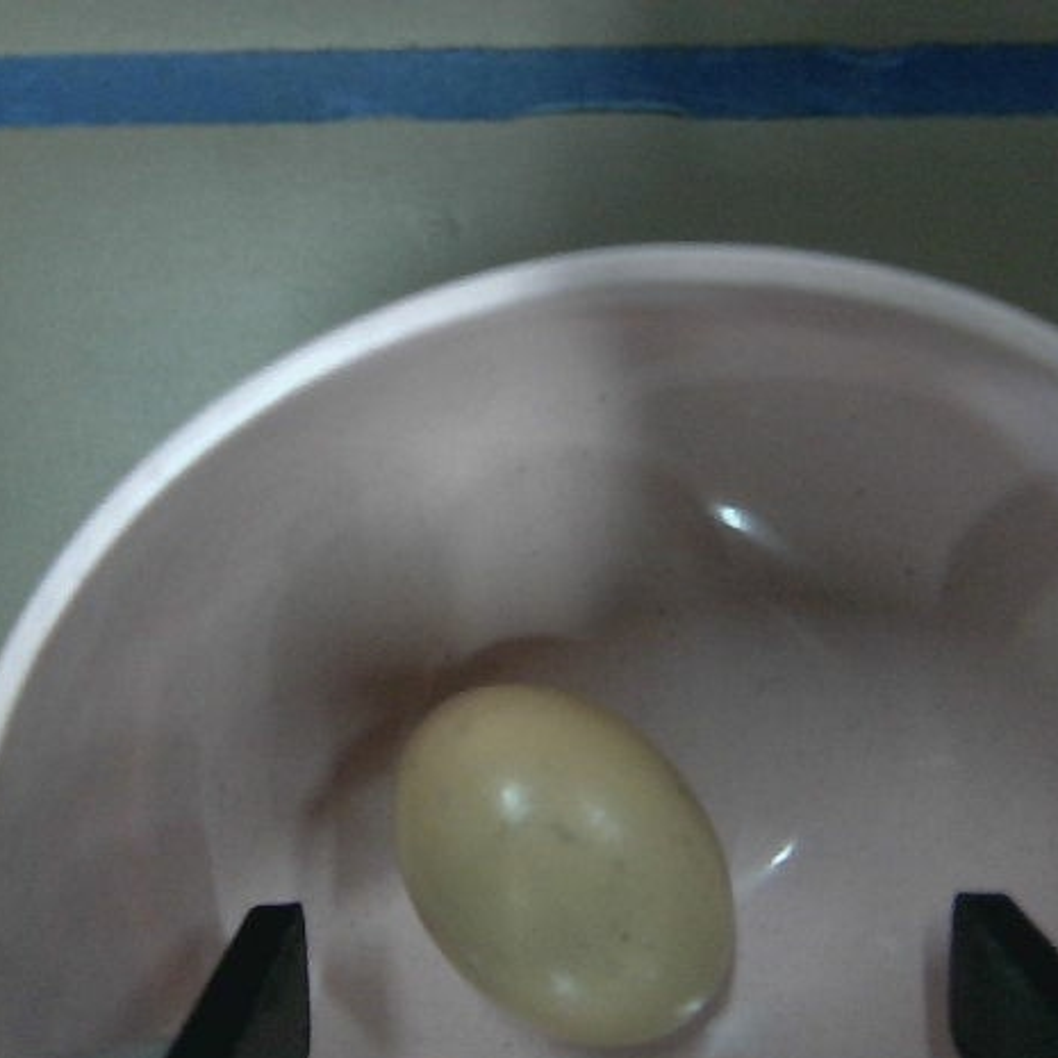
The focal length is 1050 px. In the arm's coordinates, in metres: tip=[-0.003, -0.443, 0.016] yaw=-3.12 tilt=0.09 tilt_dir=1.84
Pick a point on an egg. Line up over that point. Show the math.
Egg: at (565, 874)
Going straight down, the gripper lands at: (620, 928)
Gap right in the image ~ -0.009 m
Gap up in the image ~ 0.017 m
Image right, in the arm's axes = (cos(yaw), sin(yaw)) = (cos(-3.12), sin(-3.12)) = (-1.000, -0.022)
Image up, in the arm's axes = (-sin(yaw), cos(yaw)) = (0.022, -1.000)
Move = gap right * image right + gap up * image up = -0.009 * (-1.000, -0.022) + 0.017 * (0.022, -1.000) = (0.009, -0.017) m
Target = tip + move = (-0.003, -0.443) + (0.009, -0.017) = (0.006, -0.460) m
Length of the move = sqrt(0.009**2 + (-0.017)**2) = 0.019 m
Lined up to begin with (within 0.02 m)? 0.019 < 0.02, so yes
